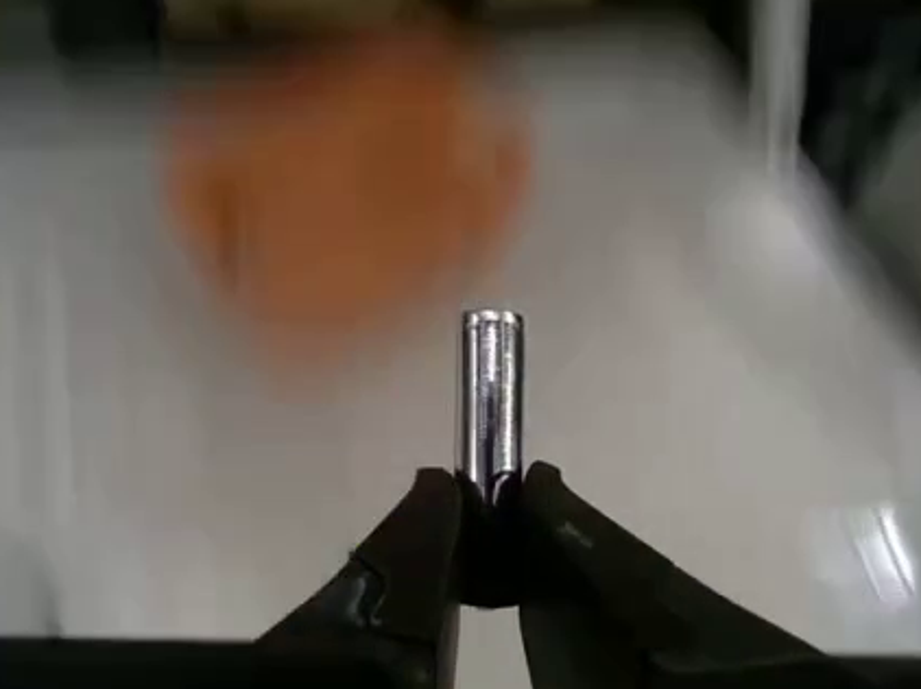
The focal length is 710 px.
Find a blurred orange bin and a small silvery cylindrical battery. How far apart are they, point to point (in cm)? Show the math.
Blurred orange bin: at (345, 171), depth ≈ 35.0 cm
Small silvery cylindrical battery: at (489, 400), depth ≈ 10.0 cm
Offset across the image ≈ 11.5 cm
Depth offset = 35.0 − 10.0 = 25.0 cm
Total distance = √(offset across the image² + depth offset²) = √(11.5² + 25.0²) = 27.5 cm
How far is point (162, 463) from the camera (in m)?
0.275
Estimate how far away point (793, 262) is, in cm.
36.3
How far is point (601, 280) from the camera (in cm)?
34.5
